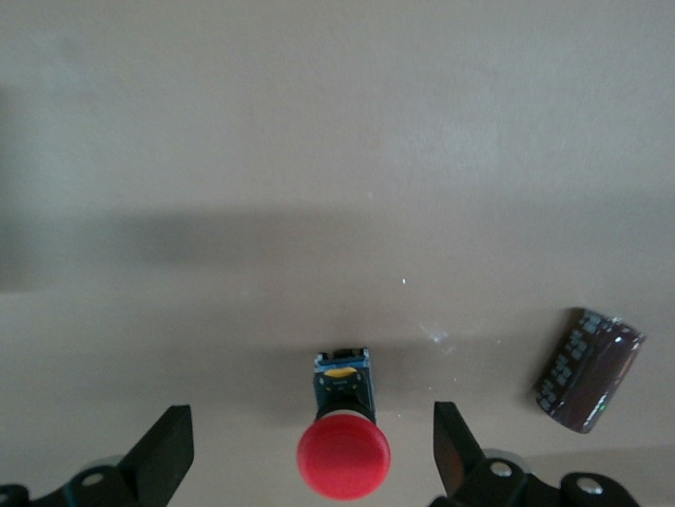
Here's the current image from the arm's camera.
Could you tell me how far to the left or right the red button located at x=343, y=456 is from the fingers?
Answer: right 0.4 in
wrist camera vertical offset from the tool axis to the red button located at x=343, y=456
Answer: down 0.8 in
